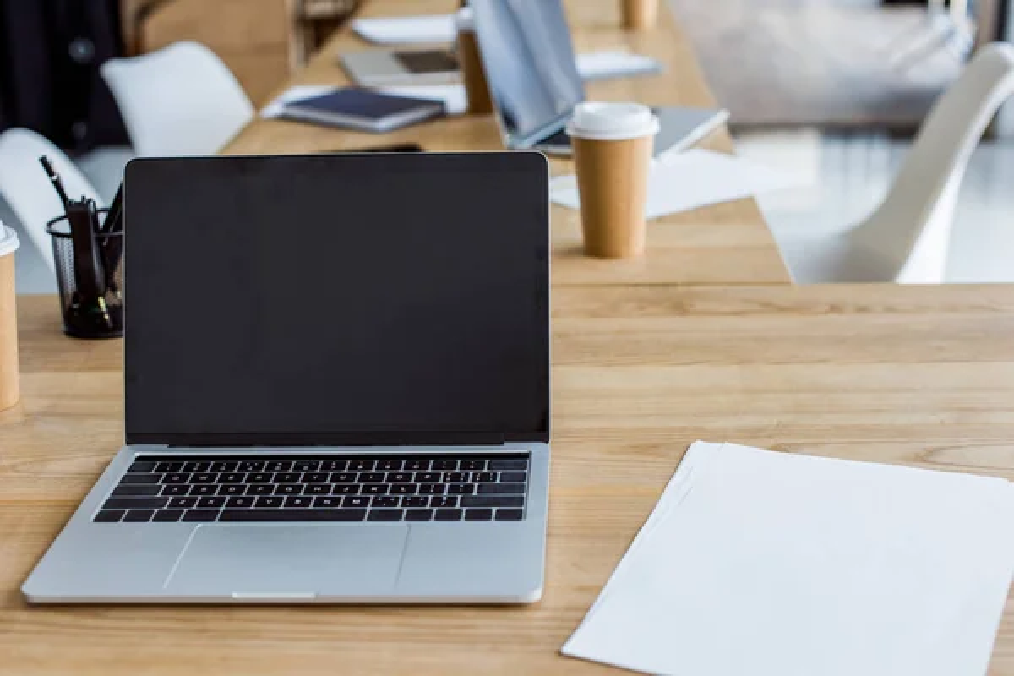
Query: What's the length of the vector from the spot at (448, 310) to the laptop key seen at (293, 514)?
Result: 0.6 ft
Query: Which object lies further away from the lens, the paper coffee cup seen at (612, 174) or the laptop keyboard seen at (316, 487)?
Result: the paper coffee cup
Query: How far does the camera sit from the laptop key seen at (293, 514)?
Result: 4.2 ft
